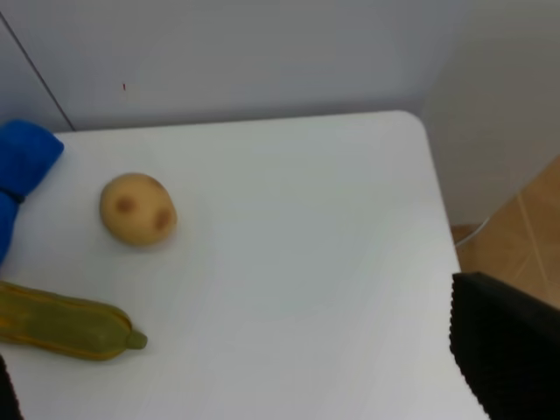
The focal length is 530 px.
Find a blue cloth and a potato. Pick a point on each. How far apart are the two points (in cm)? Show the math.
Blue cloth: pixel (22, 171), depth ≈ 54.5 cm
Potato: pixel (136, 209), depth ≈ 52.1 cm
Offset in the image plane ≈ 12.8 cm
Depth offset = 54.5 − 52.1 = 2.4 cm
Distance = √(offset in the image plane² + depth offset²) = √(12.8² + 2.4²) = 13.0 cm
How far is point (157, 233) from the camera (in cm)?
53.1
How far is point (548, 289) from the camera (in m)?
1.251
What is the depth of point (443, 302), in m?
0.517
